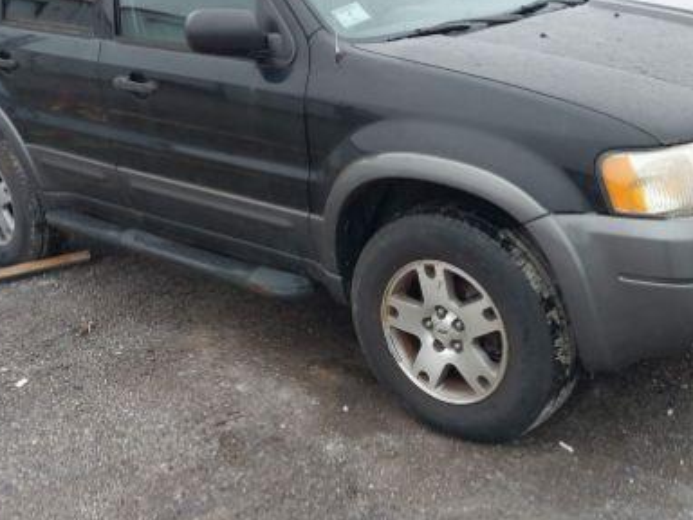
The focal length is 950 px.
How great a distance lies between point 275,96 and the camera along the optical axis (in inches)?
129

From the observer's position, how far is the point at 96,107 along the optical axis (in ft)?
12.9

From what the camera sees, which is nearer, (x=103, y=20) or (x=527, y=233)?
(x=527, y=233)

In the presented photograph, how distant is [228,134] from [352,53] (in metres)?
0.62

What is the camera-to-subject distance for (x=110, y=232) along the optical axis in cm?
423

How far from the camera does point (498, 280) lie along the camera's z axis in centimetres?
283

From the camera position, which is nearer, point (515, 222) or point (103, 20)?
point (515, 222)

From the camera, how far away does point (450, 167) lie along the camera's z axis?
2.83m

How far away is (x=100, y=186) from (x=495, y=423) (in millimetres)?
2082

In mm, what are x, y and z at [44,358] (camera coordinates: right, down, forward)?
(-1257, 406, 4026)

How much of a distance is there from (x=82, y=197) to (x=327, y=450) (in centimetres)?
183

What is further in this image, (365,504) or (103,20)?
(103,20)

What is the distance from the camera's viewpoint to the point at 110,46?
12.5ft

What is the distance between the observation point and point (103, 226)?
4278 millimetres

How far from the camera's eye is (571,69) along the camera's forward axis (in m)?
2.87

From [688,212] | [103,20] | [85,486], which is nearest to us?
[688,212]

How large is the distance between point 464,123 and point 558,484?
114cm

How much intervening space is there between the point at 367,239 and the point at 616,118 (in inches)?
42.1

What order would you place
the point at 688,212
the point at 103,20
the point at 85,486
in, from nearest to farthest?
1. the point at 688,212
2. the point at 85,486
3. the point at 103,20

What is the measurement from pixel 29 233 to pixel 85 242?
29 cm

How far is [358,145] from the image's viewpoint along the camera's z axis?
10.1 feet

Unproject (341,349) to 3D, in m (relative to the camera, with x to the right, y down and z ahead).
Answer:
(-0.02, 0.36, 3.90)

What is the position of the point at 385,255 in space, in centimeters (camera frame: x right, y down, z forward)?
(13, -2, 311)
